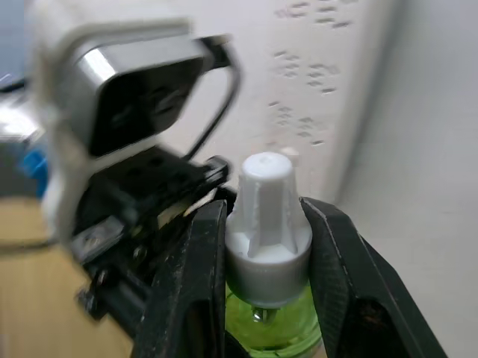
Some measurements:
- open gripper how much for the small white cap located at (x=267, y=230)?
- The small white cap located at (x=267, y=230): about 2.3 cm.
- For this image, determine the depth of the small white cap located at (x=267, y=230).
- Somewhere near 7.6 cm.
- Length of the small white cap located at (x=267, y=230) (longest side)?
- I'd say 4.4 cm.
